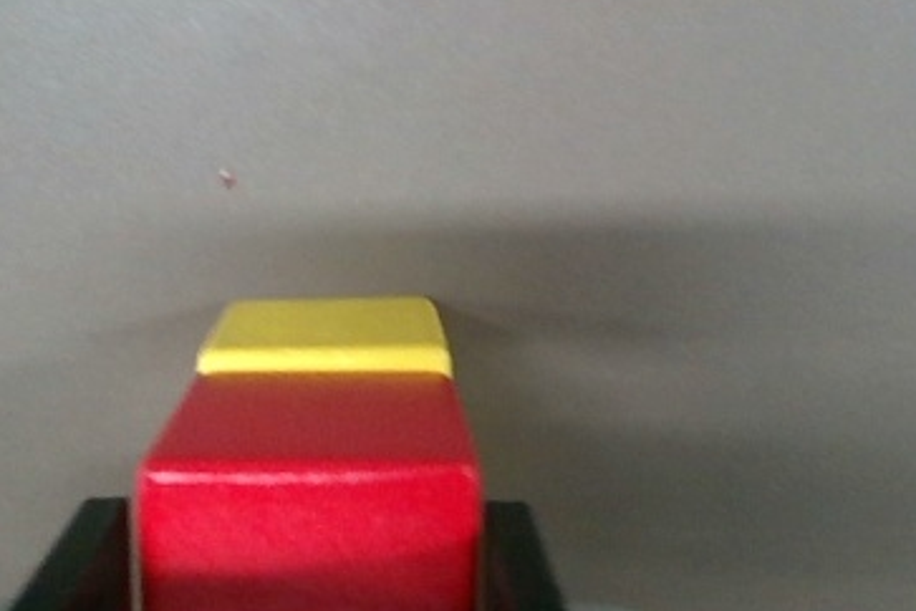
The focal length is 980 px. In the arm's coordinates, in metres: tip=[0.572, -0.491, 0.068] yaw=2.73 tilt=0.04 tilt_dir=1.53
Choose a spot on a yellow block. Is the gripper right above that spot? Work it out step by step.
Yellow block: pixel (389, 332)
Where the gripper would land: (304, 550)
Error right in the image ~ 0.016 m
Error up in the image ~ 0.026 m
Image right, in the arm's axes = (cos(yaw), sin(yaw)) = (cos(2.73), sin(2.73)) = (-0.916, 0.400)
Image up, in the arm's axes = (-sin(yaw), cos(yaw)) = (-0.400, -0.916)
Move = error right * image right + error up * image up = 0.016 * (-0.916, 0.400) + 0.026 * (-0.400, -0.916) = (-0.025, -0.017) m
New position = tip + move = (0.572, -0.491) + (-0.025, -0.017) = (0.547, -0.508) m
Distance to move = sqrt((-0.025)**2 + (-0.017)**2) = 0.030 m
Lined up (within 0.02 m)? 0.030 >= 0.02, so no
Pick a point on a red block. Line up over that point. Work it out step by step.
Red block: pixel (311, 503)
Where the gripper would land: (304, 550)
Error right in the image ~ 0.003 m
Error up in the image ~ 0.019 m
Image right, in the arm's axes = (cos(yaw), sin(yaw)) = (cos(2.73), sin(2.73)) = (-0.916, 0.400)
Image up, in the arm's axes = (-sin(yaw), cos(yaw)) = (-0.400, -0.916)
Move = error right * image right + error up * image up = 0.003 * (-0.916, 0.400) + 0.019 * (-0.400, -0.916) = (-0.010, -0.016) m
New position = tip + move = (0.572, -0.491) + (-0.010, -0.016) = (0.562, -0.507) m
Distance to move = sqrt((-0.010)**2 + (-0.016)**2) = 0.019 m
Lined up before moving (within 0.02 m)? 0.019 < 0.02, so yes
